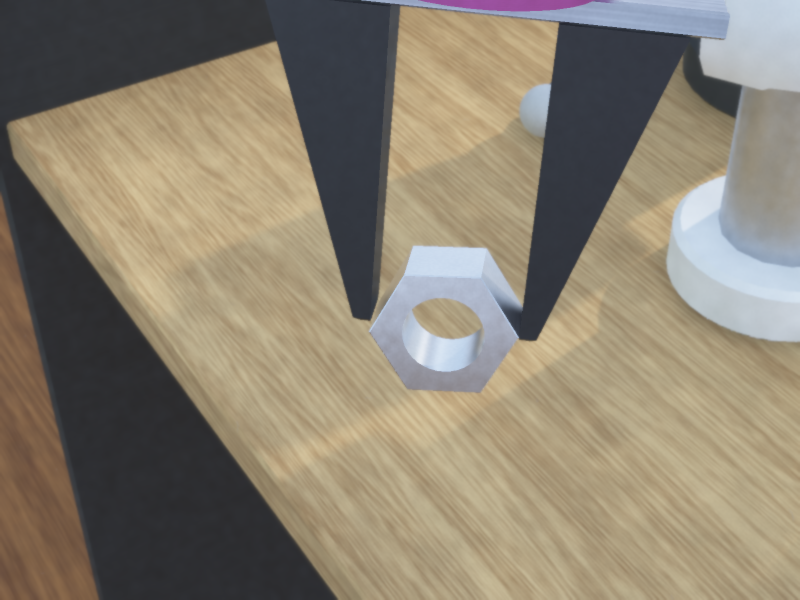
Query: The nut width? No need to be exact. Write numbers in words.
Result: four centimetres
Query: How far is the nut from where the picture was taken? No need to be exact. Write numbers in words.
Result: thirty-four centimetres
